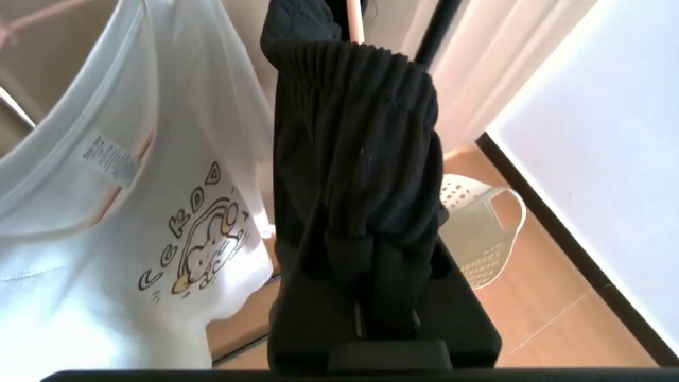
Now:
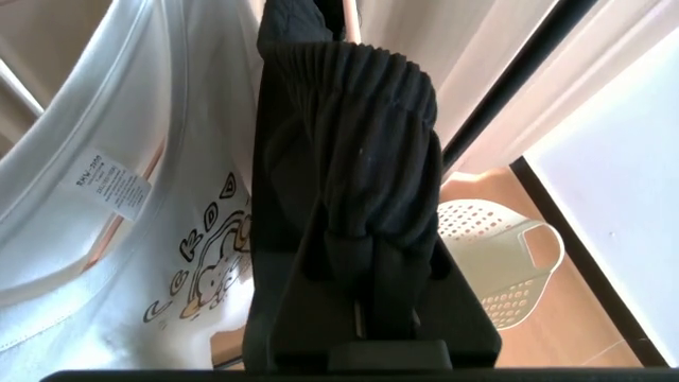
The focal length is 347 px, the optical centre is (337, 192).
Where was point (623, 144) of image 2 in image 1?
[569, 109]
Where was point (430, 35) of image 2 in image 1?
[374, 25]
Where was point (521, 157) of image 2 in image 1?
[484, 133]
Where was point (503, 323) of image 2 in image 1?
[479, 283]
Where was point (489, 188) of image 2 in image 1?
[457, 163]
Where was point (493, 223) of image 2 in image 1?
[462, 195]
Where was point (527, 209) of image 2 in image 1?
[492, 178]
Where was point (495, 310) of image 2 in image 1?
[473, 274]
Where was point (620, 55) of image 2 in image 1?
[554, 28]
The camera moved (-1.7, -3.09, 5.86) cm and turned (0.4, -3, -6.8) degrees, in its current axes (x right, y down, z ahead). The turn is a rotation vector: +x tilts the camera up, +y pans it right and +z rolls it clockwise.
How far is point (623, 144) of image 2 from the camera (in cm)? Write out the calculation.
In image 1: (569, 109)
Lens distortion: small
Without the rotation = (569, 109) rotated by (-0.4, 3, 6.8) degrees = (604, 139)
Shift in x = 604 - 623 = -19 px
Pixels from centre = 604 - 337 = 267 px
Depth = (focal length × move right - pixels from centre × move ahead) / shift = (347 × (-1.7) - 267 × 5.86) / (-19) = (-589.9 - 1564.62) / (-19) = -2154.52 / (-19) = 113.4 cm
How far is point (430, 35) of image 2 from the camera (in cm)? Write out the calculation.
In image 1: (374, 25)
Lens distortion: small
Without the rotation = (374, 25) rotated by (-0.4, 3, 6.8) degrees = (412, 33)
Shift in x = 412 - 430 = -18 px
Pixels from centre = 412 - 337 = 75 px
Depth = (focal length × move right - pixels from centre × move ahead) / shift = (347 × (-1.7) - 75 × 5.86) / (-18) = (-589.9 - 439.5) / (-18) = -1029.4 / (-18) = 57.2 cm
